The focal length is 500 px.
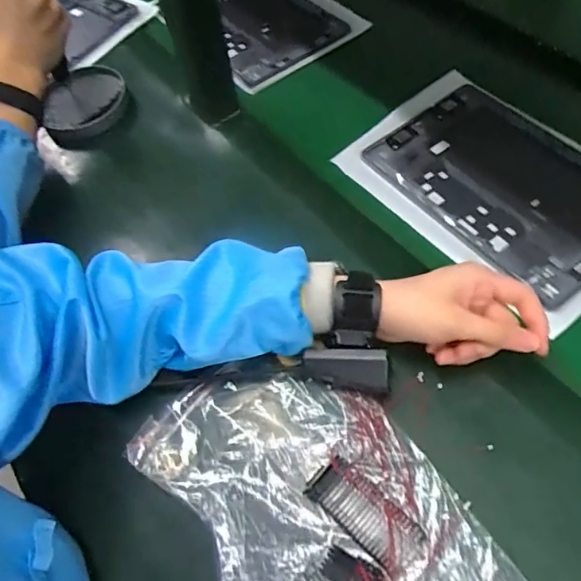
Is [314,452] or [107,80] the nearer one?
[314,452]

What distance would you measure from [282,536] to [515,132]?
0.466 meters

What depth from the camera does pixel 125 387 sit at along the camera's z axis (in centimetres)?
41.5

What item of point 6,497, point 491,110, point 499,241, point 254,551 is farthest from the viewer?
point 491,110

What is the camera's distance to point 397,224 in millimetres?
500

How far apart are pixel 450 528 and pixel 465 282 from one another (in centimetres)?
17.9

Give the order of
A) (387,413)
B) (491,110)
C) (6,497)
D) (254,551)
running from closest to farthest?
(6,497) → (254,551) → (387,413) → (491,110)

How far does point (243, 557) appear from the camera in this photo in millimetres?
366

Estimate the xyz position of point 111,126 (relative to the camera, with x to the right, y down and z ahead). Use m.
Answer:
(-0.220, -0.202, 0.615)

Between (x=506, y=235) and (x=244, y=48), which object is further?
(x=244, y=48)

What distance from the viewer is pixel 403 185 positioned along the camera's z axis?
522 millimetres

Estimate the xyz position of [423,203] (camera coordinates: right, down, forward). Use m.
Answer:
(0.135, -0.089, 0.510)

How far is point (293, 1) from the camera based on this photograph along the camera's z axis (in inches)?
28.33

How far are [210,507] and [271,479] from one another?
0.050 m

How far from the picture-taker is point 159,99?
626mm

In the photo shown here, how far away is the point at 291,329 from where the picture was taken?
384 mm

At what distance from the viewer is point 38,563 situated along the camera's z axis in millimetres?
310

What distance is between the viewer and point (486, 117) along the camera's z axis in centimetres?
55.8

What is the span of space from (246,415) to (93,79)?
48.8 centimetres

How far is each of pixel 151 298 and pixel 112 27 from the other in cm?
56.1

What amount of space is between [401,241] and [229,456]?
0.858 feet

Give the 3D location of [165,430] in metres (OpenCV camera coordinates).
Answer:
(-0.103, 0.115, 0.413)

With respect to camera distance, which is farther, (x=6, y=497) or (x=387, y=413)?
(x=387, y=413)
